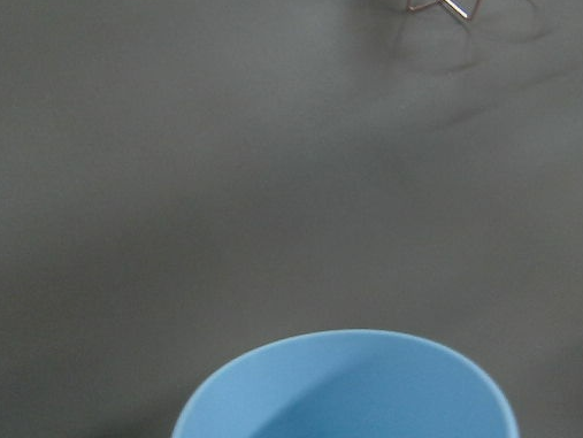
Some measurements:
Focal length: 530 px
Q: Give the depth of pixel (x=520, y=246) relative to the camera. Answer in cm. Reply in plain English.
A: The depth at pixel (x=520, y=246) is 39.3 centimeters.
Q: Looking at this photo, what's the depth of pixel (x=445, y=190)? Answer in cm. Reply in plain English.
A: Pixel (x=445, y=190) is at a depth of 41.7 centimeters.
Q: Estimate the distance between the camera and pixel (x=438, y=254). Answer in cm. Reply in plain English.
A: The distance from the camera to pixel (x=438, y=254) comes out to 38.7 centimeters.
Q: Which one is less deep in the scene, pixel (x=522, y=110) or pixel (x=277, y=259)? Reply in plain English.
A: Looking at pixel (x=522, y=110) and pixel (x=277, y=259), what sits nearer the lens is pixel (x=277, y=259).
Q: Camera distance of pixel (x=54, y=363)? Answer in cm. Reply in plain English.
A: In this image, the depth of pixel (x=54, y=363) is roughly 33.5 centimeters.
